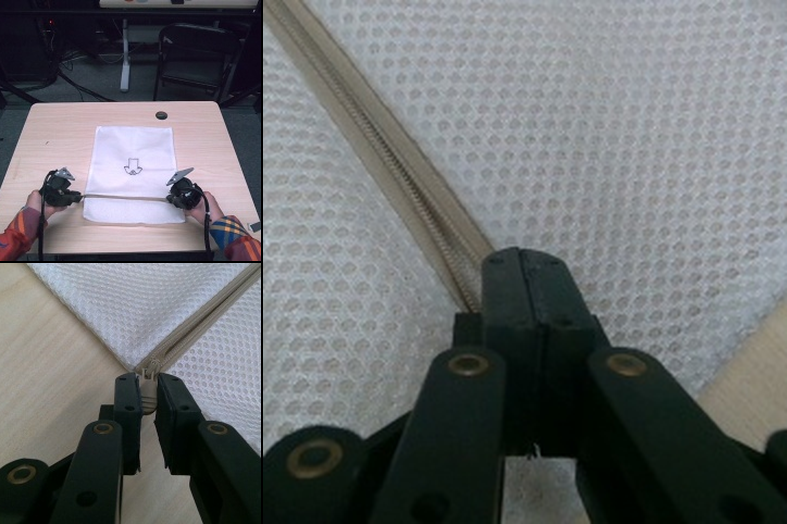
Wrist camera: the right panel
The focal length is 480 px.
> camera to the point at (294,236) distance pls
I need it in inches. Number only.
3.7
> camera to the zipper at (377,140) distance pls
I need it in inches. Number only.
4.0
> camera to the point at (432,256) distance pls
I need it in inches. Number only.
3.8
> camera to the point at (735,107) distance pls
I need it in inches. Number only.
5.1
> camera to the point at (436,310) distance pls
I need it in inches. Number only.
3.7
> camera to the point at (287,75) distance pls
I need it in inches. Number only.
4.2
